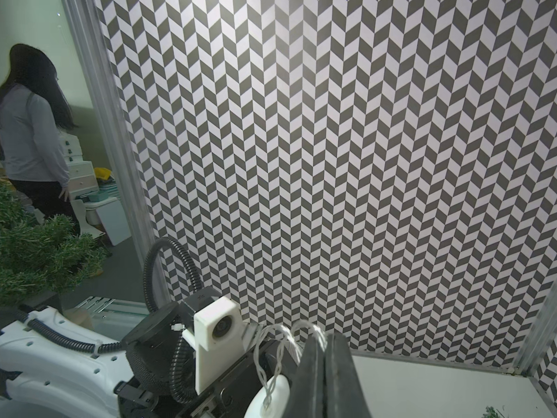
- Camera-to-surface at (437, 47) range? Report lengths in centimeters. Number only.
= 38.8
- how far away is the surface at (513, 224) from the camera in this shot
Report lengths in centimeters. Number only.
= 45.6
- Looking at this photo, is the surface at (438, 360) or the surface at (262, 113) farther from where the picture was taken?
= surface at (438, 360)
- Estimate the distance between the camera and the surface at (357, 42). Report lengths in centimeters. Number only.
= 41.7
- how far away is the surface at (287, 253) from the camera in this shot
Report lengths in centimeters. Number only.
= 60.5
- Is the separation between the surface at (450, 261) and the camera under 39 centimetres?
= no
